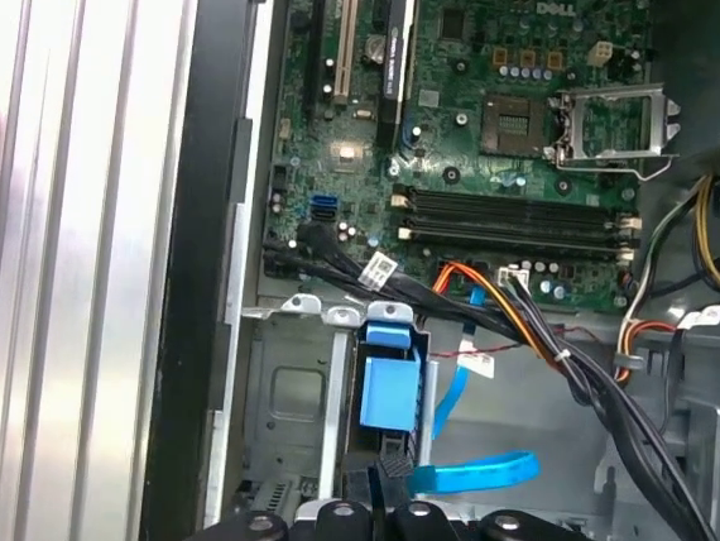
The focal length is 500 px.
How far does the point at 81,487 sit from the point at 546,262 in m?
0.355

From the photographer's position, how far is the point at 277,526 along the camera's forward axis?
10.1cm

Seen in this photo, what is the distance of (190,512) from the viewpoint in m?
0.171

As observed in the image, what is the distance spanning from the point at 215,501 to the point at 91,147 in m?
0.287

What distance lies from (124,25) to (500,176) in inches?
11.53

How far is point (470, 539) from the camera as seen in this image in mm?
107

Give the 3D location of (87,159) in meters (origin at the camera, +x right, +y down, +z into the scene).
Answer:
(-0.197, -0.080, 0.356)

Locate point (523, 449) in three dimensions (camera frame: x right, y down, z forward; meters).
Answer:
(0.113, 0.124, 0.347)

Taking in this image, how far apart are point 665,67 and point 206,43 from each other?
11.94 inches

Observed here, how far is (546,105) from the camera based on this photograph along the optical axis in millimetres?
342

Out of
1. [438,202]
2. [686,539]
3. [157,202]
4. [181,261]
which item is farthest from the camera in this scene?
[157,202]

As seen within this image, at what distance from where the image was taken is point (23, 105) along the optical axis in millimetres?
358

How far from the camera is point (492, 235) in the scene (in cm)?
32.9

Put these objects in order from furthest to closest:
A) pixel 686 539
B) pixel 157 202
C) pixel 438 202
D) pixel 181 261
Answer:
pixel 157 202, pixel 438 202, pixel 686 539, pixel 181 261

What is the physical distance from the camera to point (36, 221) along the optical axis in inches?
13.86

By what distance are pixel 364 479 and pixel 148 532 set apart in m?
0.088

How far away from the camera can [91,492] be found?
340 millimetres

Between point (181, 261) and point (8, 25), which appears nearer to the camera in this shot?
point (181, 261)

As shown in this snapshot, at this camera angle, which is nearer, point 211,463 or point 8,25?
point 211,463

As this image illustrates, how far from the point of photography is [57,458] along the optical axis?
0.341 metres

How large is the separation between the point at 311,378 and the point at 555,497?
187mm

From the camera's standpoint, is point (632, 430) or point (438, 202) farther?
point (438, 202)

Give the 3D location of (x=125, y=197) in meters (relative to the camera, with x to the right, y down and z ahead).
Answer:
(-0.169, -0.052, 0.354)
